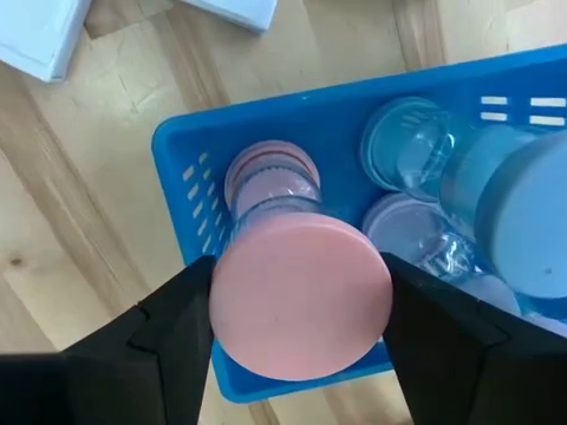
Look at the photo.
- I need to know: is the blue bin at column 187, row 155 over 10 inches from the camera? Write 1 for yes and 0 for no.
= 0
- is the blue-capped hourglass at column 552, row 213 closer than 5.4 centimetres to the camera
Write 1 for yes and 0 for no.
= 0
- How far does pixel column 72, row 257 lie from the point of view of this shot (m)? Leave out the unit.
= 0.179
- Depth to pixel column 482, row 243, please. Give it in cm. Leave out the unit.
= 10.0
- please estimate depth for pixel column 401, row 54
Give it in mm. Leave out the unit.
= 174
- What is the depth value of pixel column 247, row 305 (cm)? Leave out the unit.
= 8.8
